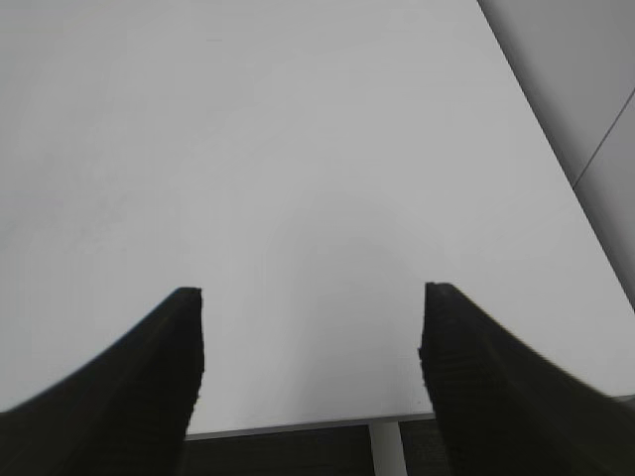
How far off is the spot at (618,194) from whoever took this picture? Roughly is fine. 0.41 meters
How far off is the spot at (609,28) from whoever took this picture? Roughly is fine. 0.40 meters
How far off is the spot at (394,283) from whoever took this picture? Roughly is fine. 0.38 meters
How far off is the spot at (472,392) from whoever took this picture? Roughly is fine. 0.09 meters
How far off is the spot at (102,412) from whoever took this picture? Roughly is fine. 0.07 meters
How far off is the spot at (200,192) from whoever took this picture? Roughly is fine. 0.44 meters
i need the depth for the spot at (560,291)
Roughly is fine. 0.38 meters
